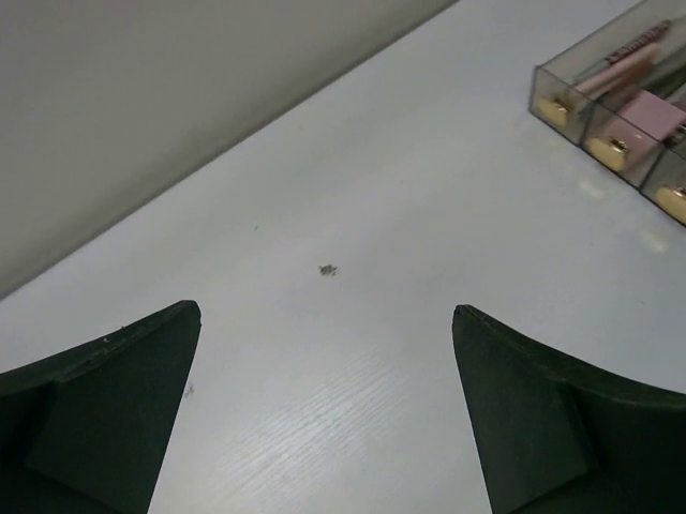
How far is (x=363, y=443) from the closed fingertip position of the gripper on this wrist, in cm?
27.5

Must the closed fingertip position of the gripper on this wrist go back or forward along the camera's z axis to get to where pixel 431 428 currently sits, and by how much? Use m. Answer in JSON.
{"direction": "forward", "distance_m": 0.222}

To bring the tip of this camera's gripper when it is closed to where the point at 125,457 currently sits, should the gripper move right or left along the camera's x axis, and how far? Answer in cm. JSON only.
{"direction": "left", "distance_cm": 4.6}

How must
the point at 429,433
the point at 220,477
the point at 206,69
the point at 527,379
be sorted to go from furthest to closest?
the point at 206,69 → the point at 220,477 → the point at 429,433 → the point at 527,379

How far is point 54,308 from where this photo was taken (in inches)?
21.79

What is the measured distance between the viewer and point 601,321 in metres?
0.38

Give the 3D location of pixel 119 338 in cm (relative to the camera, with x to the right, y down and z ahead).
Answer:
(-5.6, 1.9, 10.5)

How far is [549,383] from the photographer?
0.08m

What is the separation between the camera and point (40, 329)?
1.779 ft

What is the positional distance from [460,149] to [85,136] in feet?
1.54

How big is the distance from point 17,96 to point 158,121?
0.15m

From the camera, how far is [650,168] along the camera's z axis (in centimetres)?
39.2

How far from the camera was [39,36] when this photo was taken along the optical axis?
1.424 feet

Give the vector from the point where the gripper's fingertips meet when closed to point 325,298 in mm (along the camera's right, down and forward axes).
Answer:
(-9, 21, 309)

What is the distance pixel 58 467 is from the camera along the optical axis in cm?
7.7

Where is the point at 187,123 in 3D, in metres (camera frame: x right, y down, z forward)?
(-0.213, -0.196, 0.584)

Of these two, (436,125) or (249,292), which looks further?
(436,125)

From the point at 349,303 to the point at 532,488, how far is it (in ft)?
1.19

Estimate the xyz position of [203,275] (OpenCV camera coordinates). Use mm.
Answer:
(-167, 15, 515)

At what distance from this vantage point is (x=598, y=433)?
6.5 centimetres

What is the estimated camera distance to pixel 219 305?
0.49 meters

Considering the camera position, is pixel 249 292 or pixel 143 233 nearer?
pixel 249 292

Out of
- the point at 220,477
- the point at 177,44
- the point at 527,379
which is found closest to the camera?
the point at 527,379

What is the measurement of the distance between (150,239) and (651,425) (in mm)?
594

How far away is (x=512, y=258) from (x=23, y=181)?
593mm

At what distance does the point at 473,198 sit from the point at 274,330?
0.865 feet

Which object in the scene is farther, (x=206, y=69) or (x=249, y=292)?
(x=206, y=69)
